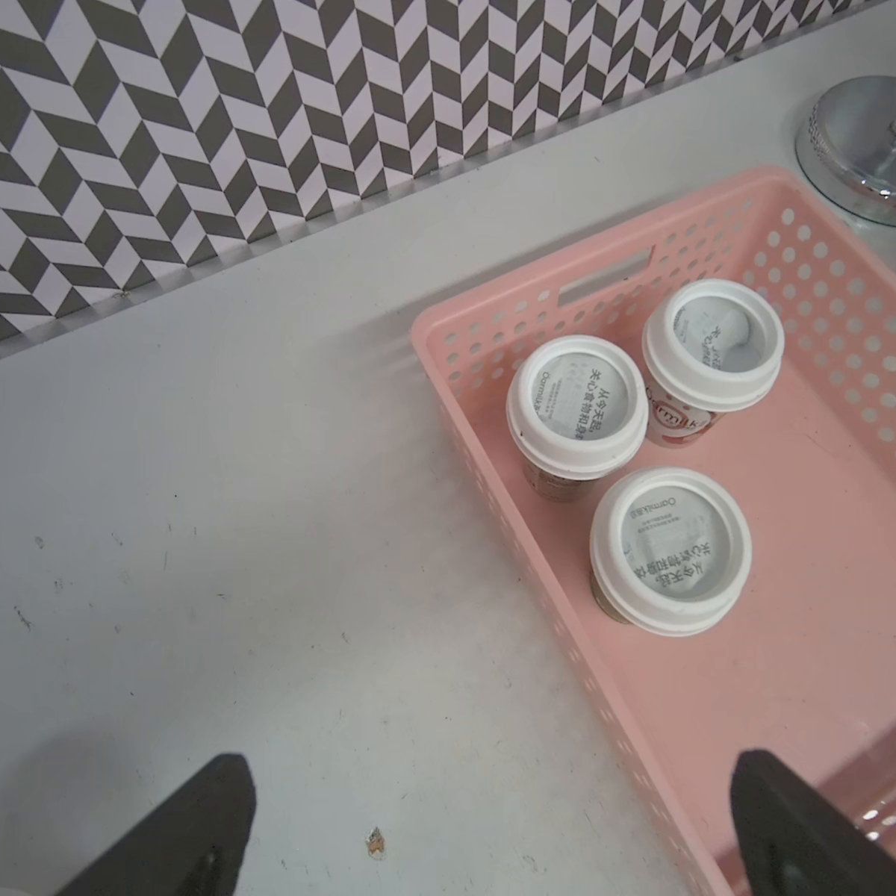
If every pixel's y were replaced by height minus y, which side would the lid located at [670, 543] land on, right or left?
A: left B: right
B
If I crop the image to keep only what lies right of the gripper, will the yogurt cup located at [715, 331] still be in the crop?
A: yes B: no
A
